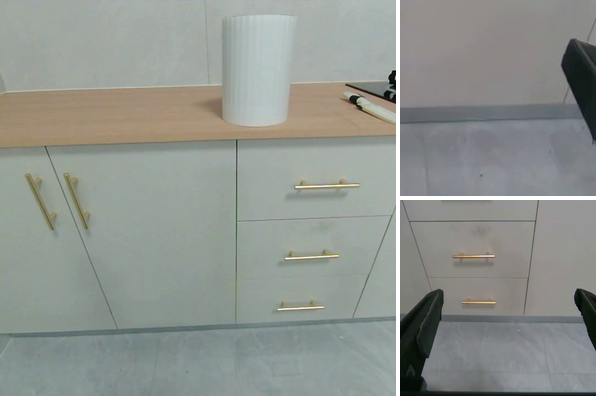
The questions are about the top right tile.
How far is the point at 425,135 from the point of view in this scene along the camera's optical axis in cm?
94.3

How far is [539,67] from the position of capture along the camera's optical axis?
83.6cm

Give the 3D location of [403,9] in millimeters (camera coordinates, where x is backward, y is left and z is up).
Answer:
(-658, 154, 147)

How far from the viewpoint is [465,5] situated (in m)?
0.682

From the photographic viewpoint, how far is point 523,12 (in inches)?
28.35

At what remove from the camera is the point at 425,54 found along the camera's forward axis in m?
0.746

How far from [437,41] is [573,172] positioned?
42.8 centimetres

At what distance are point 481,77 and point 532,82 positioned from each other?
107 mm

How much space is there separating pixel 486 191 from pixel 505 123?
0.186 metres

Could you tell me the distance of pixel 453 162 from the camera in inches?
35.77

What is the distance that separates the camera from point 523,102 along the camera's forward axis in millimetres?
910

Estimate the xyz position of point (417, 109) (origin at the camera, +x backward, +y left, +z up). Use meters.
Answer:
(-0.927, 0.183, -0.026)

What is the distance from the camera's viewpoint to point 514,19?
28.74 inches

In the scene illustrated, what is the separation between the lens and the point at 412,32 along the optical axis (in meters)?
0.699

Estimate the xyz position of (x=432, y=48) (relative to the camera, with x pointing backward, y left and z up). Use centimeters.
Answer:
(-73.8, 11.8, 9.0)
